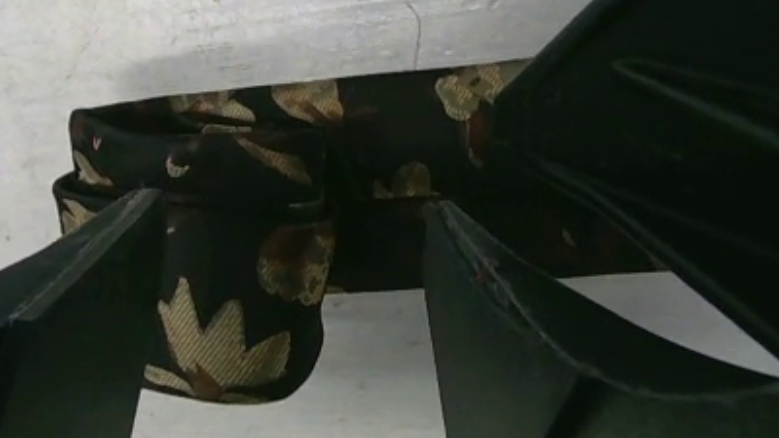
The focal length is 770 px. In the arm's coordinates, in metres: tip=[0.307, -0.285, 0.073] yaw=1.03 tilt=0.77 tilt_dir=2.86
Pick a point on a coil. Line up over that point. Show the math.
Coil: at (234, 302)
Spot straight below the gripper: (309, 197)
Gap right in the picture ~ -0.014 m
Gap up in the picture ~ -0.023 m
Picture right, in the arm's axes = (cos(yaw), sin(yaw)) = (cos(1.03), sin(1.03)) = (0.515, 0.857)
Picture up, in the arm's axes = (-sin(yaw), cos(yaw)) = (-0.857, 0.515)
Move = gap right * picture right + gap up * picture up = -0.014 * (0.515, 0.857) + (-0.023) * (-0.857, 0.515) = (0.013, -0.024) m
Target = tip + move = (0.307, -0.285) + (0.013, -0.024) = (0.320, -0.309) m
Length of the move = sqrt(0.013**2 + (-0.024)**2) = 0.027 m
Lined up before the move (within 0.02 m)? 0.027 >= 0.02, so no
